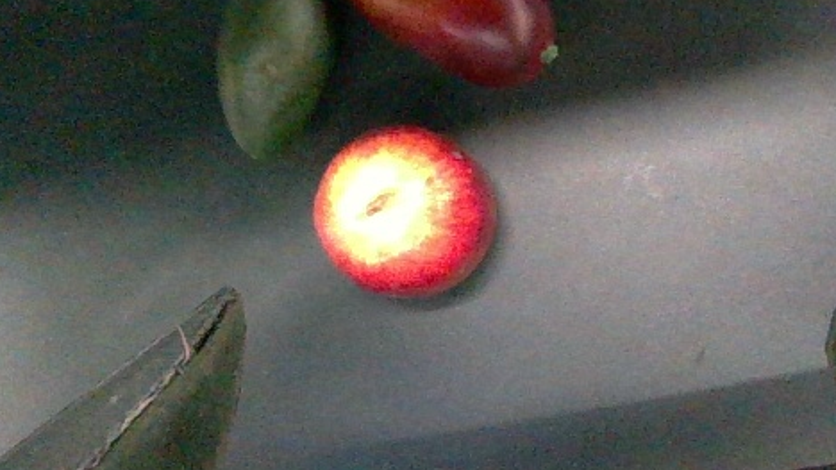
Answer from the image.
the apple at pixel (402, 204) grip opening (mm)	77
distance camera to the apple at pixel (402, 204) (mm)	292
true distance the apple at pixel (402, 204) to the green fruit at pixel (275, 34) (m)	0.11
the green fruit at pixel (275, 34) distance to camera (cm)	33
